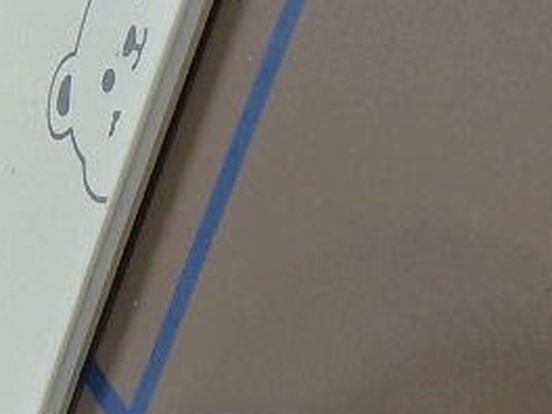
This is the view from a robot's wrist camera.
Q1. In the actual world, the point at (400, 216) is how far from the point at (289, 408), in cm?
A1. ~6.2 centimetres

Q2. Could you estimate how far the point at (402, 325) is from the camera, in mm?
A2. ~226 millimetres

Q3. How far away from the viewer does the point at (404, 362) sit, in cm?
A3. ~22.3 centimetres

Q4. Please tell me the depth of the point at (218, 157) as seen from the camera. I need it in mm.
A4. ~308 millimetres

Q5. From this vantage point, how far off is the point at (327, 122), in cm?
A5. ~26.6 centimetres

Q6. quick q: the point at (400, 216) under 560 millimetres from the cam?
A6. Yes

